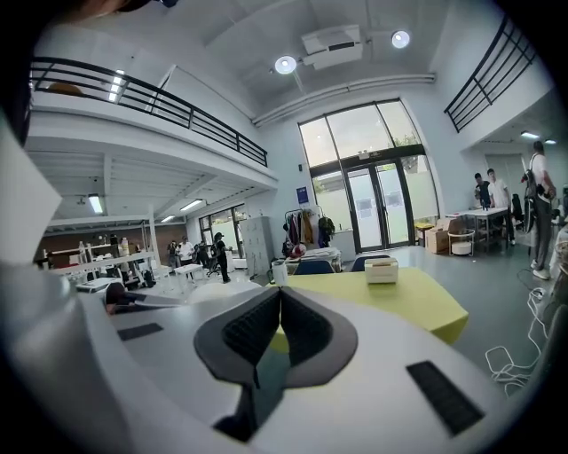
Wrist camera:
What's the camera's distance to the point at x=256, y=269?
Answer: About 4194 millimeters
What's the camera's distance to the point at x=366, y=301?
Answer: About 596 millimeters
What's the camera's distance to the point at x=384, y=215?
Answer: About 3161 millimeters
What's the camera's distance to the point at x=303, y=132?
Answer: About 3978 millimeters
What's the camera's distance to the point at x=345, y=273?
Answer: About 1003 millimeters
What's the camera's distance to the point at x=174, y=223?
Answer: About 5492 millimeters
